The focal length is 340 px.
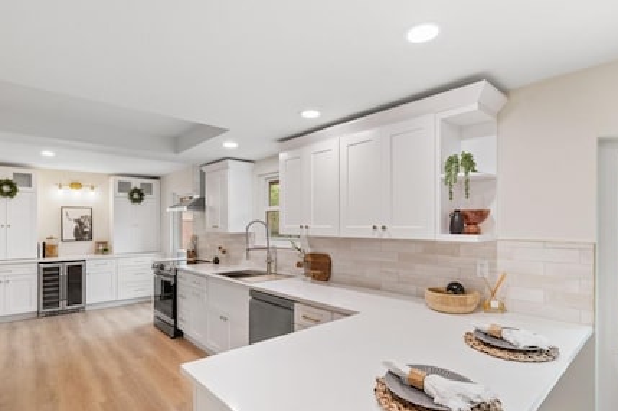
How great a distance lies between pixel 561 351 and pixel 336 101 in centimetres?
192

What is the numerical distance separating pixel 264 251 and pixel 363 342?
2799mm

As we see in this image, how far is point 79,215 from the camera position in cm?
612

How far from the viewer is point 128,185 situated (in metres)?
6.38

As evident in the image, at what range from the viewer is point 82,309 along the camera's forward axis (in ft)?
18.3

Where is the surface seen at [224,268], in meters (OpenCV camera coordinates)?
(-1.11, 0.83, 4.37)

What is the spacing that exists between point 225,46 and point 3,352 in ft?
14.6

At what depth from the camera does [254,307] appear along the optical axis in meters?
2.98

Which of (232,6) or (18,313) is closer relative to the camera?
(232,6)

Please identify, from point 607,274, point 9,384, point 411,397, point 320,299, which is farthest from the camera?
point 9,384

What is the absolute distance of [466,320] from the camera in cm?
195

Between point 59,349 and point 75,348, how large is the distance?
0.53 feet

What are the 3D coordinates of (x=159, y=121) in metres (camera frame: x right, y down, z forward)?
(-1.60, -0.88, 3.60)

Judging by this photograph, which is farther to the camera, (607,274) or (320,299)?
(320,299)

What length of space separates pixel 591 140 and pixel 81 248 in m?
7.25

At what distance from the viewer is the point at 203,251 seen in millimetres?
5340

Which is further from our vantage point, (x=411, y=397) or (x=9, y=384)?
(x=9, y=384)

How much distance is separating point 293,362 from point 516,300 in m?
1.51

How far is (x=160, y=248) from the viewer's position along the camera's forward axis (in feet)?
22.1

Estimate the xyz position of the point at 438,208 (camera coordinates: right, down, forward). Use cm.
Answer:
(83, 2, 216)

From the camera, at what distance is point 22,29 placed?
1536 millimetres

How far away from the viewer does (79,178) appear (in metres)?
6.17

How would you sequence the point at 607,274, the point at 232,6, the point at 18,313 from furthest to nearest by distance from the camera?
the point at 18,313
the point at 607,274
the point at 232,6
